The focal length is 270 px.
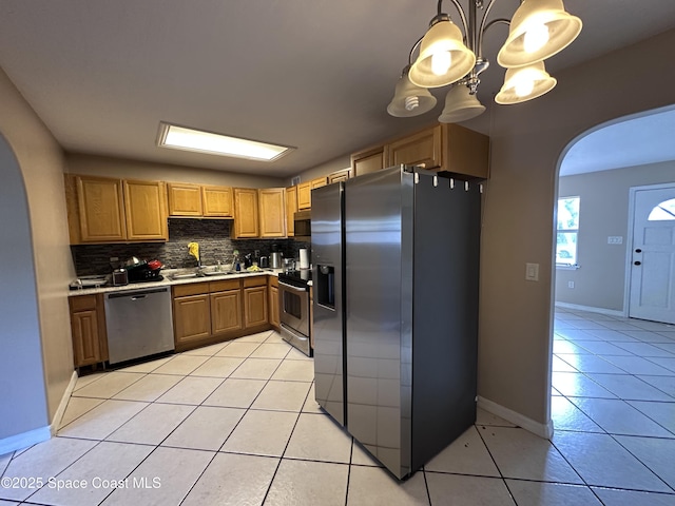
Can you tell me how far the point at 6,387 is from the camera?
6.01 feet

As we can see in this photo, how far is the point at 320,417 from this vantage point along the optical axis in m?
2.16

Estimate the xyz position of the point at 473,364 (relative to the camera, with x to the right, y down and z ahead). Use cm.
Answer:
(100, 82, 202)

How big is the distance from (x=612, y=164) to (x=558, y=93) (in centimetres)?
384

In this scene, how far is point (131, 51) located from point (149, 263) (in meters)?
2.63

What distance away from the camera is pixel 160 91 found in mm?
1924

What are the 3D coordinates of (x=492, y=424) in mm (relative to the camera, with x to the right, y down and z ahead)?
(1160, 1286, 2059)

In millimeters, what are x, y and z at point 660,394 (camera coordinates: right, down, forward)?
(2792, 1225, 2369)

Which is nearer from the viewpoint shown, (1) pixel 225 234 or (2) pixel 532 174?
(2) pixel 532 174

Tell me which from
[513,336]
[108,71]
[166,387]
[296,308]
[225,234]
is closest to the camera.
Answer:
[108,71]

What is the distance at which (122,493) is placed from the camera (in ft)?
5.02

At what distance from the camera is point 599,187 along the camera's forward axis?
15.4 ft

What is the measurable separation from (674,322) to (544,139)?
15.0 feet

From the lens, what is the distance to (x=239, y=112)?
2.28m

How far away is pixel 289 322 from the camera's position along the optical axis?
3525 millimetres

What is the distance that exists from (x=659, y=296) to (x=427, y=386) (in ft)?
16.4

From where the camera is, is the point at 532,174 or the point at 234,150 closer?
the point at 532,174

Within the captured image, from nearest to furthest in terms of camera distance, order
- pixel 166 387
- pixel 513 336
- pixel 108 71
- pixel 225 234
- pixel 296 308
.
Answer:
pixel 108 71 → pixel 513 336 → pixel 166 387 → pixel 296 308 → pixel 225 234

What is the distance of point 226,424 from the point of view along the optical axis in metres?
2.08

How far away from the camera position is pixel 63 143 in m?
2.88

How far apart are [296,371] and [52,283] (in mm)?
2247

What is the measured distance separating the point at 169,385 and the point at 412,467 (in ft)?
7.58
